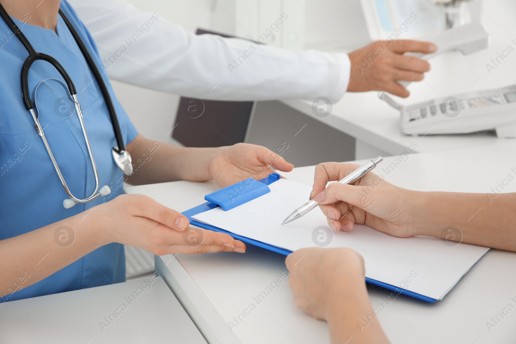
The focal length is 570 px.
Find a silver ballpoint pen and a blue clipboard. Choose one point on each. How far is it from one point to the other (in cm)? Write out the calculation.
Silver ballpoint pen: at (342, 181), depth ≈ 61.6 cm
Blue clipboard: at (250, 194), depth ≈ 64.7 cm
Gap across the image ≈ 10.0 cm
Depth gap = 64.7 − 61.6 = 3.1 cm
Straight-line distance = √(gap across the image² + depth gap²) = √(10.0² + 3.1²) = 10.5 cm
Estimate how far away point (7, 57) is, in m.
0.646
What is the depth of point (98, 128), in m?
0.727
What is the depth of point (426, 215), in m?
0.584
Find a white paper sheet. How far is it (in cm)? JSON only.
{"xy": [362, 239], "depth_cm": 58.0}
